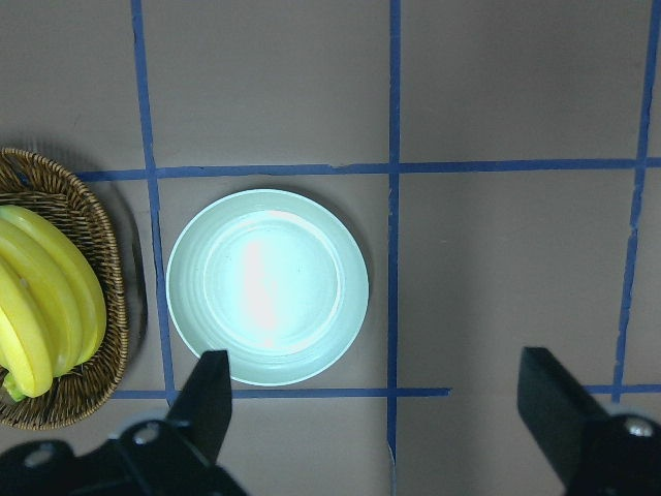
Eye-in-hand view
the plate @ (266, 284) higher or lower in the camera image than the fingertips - higher
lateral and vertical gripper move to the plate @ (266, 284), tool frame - 9.1 centimeters left, 6.7 centimeters down
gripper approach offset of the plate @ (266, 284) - 31.9 centimeters
